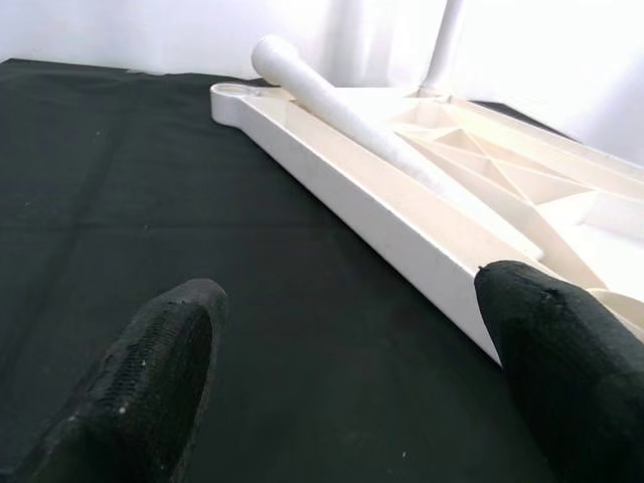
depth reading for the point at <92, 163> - 32 centimeters
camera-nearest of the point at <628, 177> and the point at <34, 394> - the point at <34, 394>
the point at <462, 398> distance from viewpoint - 18 centimeters
